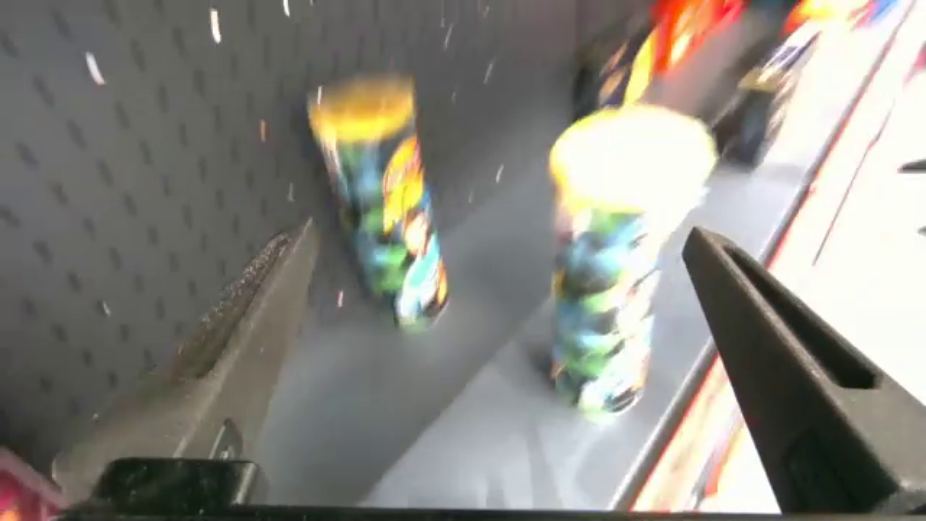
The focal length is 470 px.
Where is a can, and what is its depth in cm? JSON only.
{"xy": [362, 110], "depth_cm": 33.6}
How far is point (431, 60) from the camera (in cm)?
44.1
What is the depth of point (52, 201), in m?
0.26
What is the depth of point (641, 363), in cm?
33.8
